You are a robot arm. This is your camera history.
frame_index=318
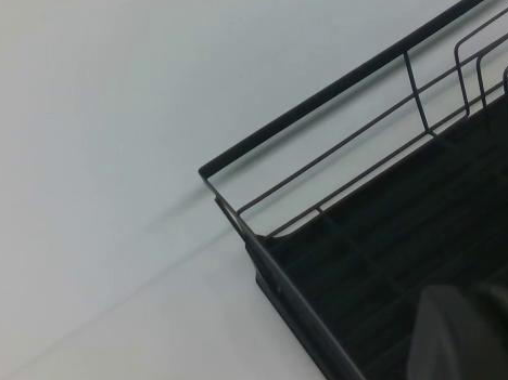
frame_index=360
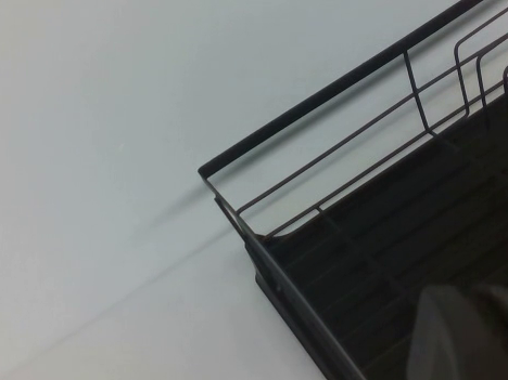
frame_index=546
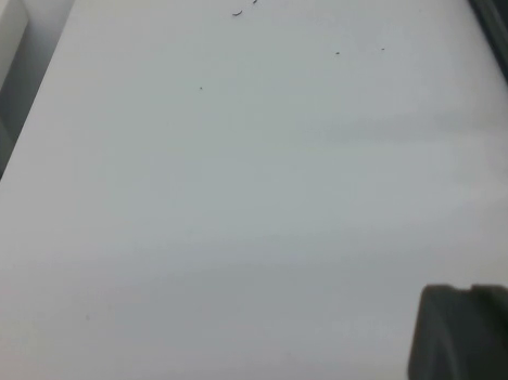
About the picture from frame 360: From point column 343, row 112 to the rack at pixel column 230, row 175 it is 11 centimeters.
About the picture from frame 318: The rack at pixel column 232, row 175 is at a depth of 54 centimeters.
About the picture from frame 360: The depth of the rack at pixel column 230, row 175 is 54 centimeters.
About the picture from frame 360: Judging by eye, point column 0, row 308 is 53 centimeters from the camera.
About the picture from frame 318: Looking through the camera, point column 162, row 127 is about 51 centimeters away.
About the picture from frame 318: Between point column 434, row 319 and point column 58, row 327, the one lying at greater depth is point column 58, row 327.
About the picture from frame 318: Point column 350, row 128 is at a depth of 56 centimeters.
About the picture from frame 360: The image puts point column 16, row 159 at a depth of 49 centimeters.
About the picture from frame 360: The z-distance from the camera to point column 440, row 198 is 51 centimeters.
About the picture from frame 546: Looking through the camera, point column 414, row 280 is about 33 centimeters away.
